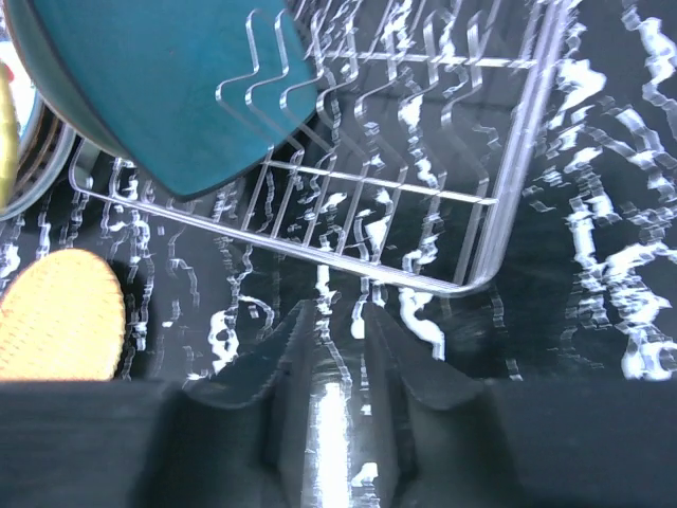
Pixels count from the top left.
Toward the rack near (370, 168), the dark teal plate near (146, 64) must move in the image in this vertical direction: down.
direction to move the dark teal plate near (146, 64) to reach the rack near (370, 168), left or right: right
